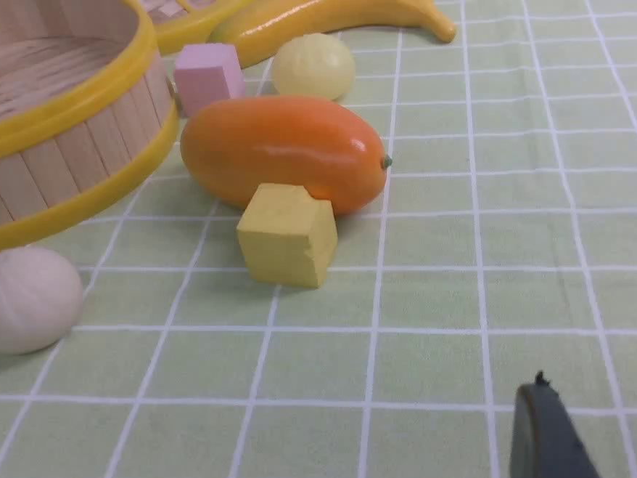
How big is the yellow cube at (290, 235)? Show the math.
Physical size ≈ 5.1 cm
Opposite edges: (237, 227), (337, 242)
Size in pixels = √((337 − 237)² + (242 − 227)²) = 101 px
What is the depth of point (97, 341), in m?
0.312
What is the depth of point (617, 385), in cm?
26.5
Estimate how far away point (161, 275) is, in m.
0.340
